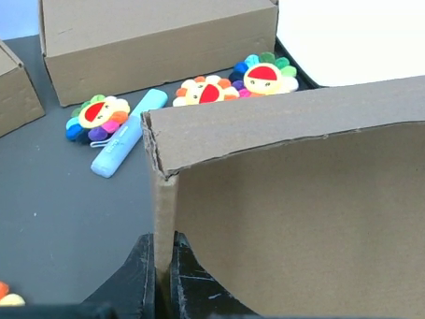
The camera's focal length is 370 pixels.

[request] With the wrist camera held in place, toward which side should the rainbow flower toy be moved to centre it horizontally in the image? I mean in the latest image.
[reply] Right
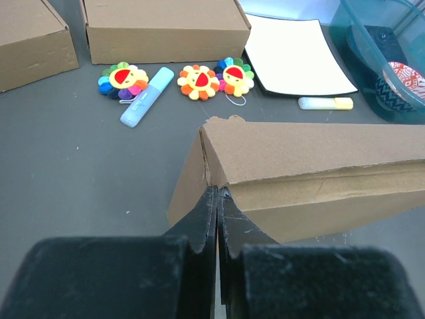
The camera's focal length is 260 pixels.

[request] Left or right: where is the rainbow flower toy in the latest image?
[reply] Left
